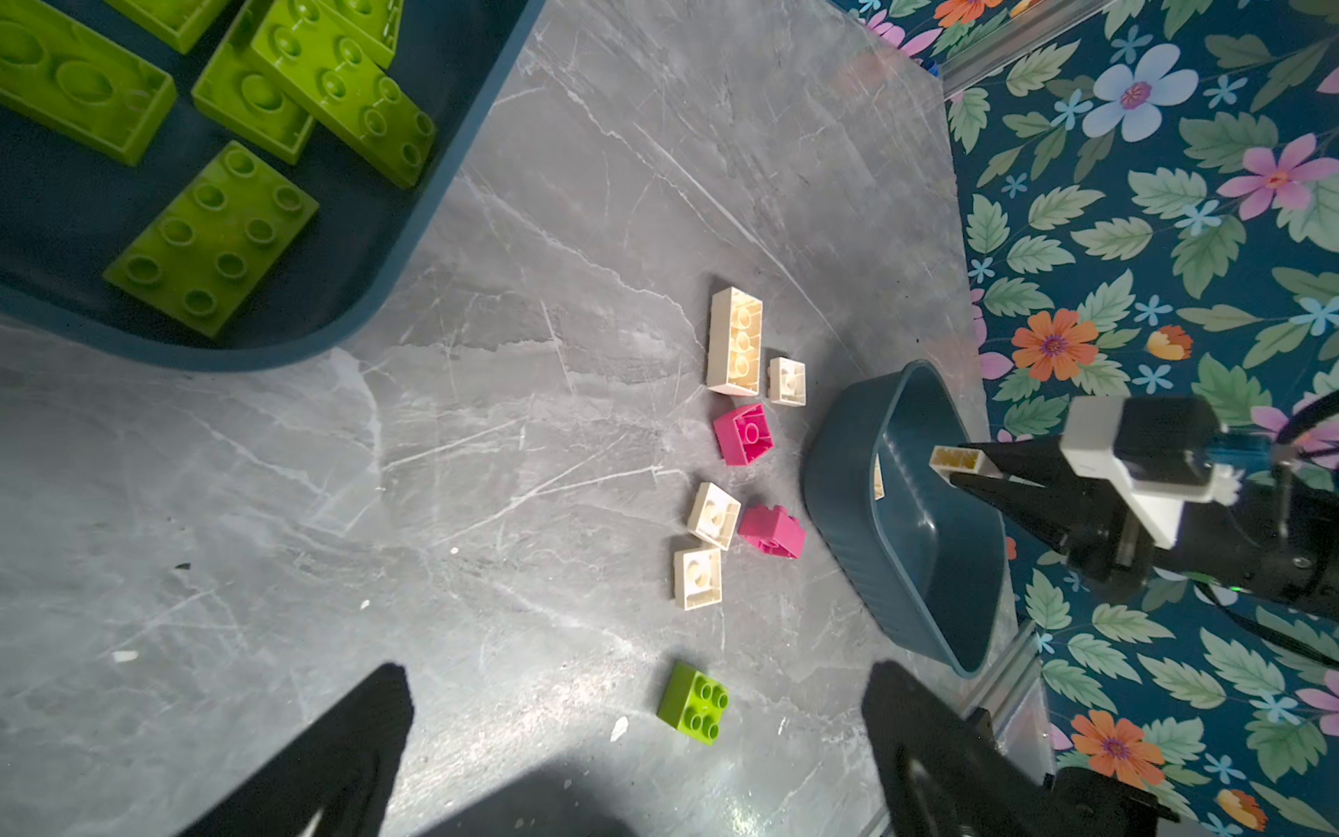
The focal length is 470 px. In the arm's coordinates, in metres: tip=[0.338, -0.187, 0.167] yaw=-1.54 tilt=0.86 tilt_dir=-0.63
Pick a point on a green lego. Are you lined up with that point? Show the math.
Green lego: pixel (197, 263)
Going straight down, the gripper lands at: (447, 592)
Offset right in the picture ≈ -0.095 m
Offset up in the picture ≈ 0.116 m
Picture right, in the arm's axes = (cos(yaw), sin(yaw)) = (cos(-1.54), sin(-1.54)) = (0.031, -1.000)
Picture up, in the arm's axes = (-sin(yaw), cos(yaw)) = (1.000, 0.031)
Move = offset right × picture right + offset up × picture up = -0.095 × (0.031, -1.000) + 0.116 × (1.000, 0.031) = (0.113, 0.099) m
New position = tip + move = (0.338, -0.187) + (0.113, 0.099) = (0.451, -0.088) m
Length of the move = √(0.113² + 0.099²) = 0.150 m
Lined up (within 0.02 m)? 0.150 ≥ 0.02, so no
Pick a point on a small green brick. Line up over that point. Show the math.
Small green brick: pixel (694, 702)
Going straight down, the gripper lands at: (447, 592)
Offset right in the picture ≈ 0.139 m
Offset up in the picture ≈ -0.069 m
Picture right, in the arm's axes = (cos(yaw), sin(yaw)) = (cos(-1.54), sin(-1.54)) = (0.031, -1.000)
Picture up, in the arm's axes = (-sin(yaw), cos(yaw)) = (1.000, 0.031)
Move = offset right × picture right + offset up × picture up = 0.139 × (0.031, -1.000) + (-0.069) × (1.000, 0.031) = (-0.065, -0.141) m
New position = tip + move = (0.338, -0.187) + (-0.065, -0.141) = (0.273, -0.328) m
Length of the move = √((-0.065)² + (-0.141)²) = 0.155 m
Lined up before the move (within 0.02 m)? 0.155 ≥ 0.02, so no
